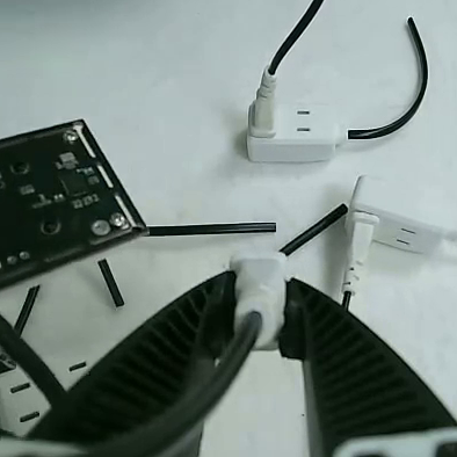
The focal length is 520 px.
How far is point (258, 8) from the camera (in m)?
0.38
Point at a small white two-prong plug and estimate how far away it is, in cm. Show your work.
Position in the image: (256, 280)
Endpoints: (237, 300), (284, 300)
Size in pixels = 284 - 237 = 47 px
Physical size: about 1.2 cm
Distance = focal length * physical size / size in pixels = 520 * 1.2 / 47 = 13.3 cm
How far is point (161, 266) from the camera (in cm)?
27.4
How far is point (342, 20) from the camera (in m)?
0.37
